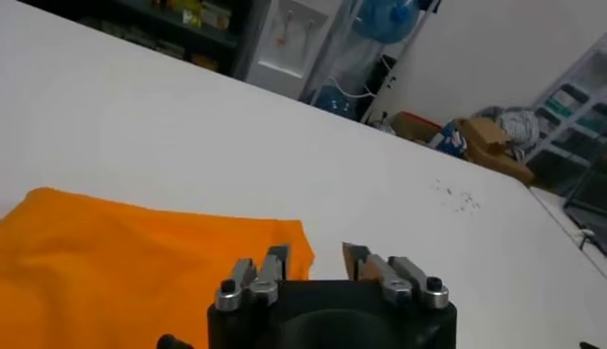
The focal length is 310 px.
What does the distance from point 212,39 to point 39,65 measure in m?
1.228

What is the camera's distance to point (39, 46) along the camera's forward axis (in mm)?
418

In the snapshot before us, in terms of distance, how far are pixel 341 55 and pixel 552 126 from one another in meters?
1.646

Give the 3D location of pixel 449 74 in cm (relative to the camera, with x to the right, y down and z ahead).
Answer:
(96.5, -69.5, 209.3)

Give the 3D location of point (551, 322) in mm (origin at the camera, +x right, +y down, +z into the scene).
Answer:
(354, 210, 446)

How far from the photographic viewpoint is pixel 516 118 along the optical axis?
2.232 metres

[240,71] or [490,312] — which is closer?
[490,312]

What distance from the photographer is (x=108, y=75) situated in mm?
435

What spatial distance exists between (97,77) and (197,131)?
0.156 metres

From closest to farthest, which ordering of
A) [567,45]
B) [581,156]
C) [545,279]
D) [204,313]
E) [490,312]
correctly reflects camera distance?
[204,313], [490,312], [545,279], [567,45], [581,156]

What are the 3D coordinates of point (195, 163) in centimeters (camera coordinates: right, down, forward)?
(-13.6, -1.7, 38.4)

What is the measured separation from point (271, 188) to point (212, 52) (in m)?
1.677

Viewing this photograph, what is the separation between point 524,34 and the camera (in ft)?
6.433

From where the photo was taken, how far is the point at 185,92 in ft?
1.584

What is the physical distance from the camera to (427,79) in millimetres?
2099

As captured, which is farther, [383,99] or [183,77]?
[383,99]

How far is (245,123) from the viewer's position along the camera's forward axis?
48.9 cm

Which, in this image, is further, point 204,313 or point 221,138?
point 221,138

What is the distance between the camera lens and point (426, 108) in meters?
2.252

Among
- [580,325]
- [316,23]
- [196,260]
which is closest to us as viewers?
[196,260]

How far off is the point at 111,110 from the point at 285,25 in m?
1.228

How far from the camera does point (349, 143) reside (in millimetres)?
584

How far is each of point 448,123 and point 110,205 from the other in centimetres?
225.4
